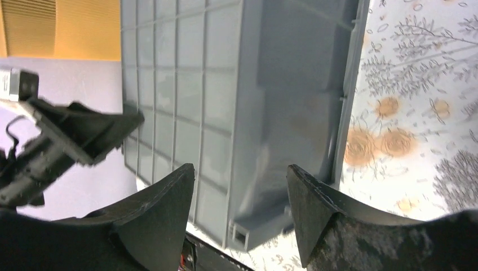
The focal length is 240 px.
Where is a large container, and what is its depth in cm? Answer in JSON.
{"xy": [241, 67], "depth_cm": 16.7}
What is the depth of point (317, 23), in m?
0.193
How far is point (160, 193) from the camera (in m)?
0.095
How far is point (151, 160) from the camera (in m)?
0.310
